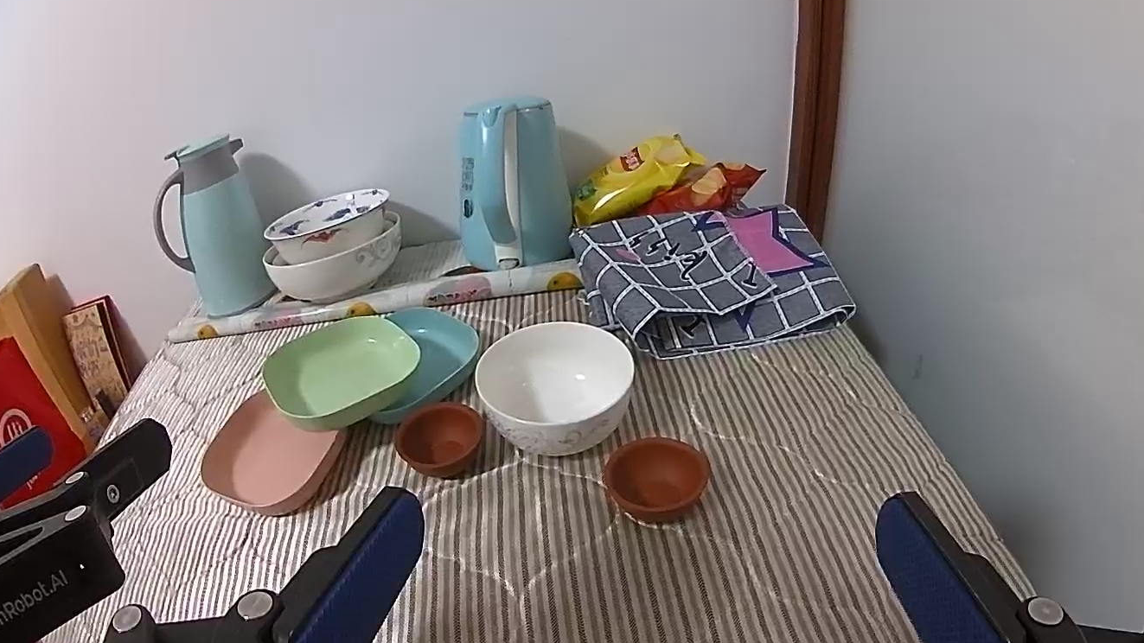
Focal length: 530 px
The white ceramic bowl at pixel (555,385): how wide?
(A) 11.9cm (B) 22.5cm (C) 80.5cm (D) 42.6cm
(A) 11.9cm
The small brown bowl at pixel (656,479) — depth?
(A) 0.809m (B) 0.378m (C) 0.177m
(B) 0.378m
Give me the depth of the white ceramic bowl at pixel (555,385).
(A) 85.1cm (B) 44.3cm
(B) 44.3cm
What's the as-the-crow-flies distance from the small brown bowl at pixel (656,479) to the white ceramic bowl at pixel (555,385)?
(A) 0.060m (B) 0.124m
(B) 0.124m
